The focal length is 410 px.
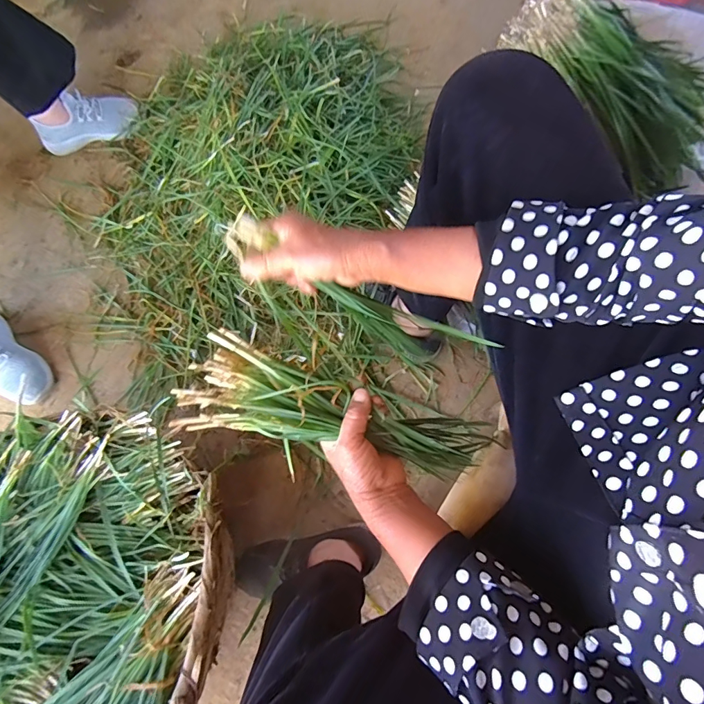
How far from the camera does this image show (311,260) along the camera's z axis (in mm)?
366

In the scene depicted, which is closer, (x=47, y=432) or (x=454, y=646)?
(x=454, y=646)

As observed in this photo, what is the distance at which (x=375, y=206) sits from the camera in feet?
2.714

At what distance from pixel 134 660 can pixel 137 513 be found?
0.166 m

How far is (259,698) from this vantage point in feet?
1.146

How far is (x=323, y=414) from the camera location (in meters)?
0.423

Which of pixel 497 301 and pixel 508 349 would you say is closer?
pixel 497 301

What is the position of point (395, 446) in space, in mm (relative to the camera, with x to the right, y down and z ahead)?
(45, 99, 431)

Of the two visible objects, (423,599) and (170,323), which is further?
(170,323)

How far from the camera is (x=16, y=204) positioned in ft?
2.949

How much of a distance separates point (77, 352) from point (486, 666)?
2.810ft

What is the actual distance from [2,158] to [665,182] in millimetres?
1396

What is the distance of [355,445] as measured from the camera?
1.319 feet

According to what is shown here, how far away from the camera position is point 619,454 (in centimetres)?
31.7

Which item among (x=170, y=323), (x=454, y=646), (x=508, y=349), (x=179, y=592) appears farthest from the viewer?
(x=170, y=323)

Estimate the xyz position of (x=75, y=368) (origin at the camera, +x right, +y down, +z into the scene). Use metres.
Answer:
(-0.543, 0.033, 0.811)

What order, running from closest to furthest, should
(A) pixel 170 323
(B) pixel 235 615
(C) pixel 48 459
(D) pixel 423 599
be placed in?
(D) pixel 423 599 < (C) pixel 48 459 < (B) pixel 235 615 < (A) pixel 170 323

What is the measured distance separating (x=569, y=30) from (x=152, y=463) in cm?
91.7

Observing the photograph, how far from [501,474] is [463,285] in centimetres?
21.4

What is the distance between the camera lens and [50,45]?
2.475ft

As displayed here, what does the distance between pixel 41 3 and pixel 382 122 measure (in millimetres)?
925

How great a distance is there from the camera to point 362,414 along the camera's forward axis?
41.2 centimetres

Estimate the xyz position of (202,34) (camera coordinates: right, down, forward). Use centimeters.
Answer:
(-35.9, -76.4, 99.1)
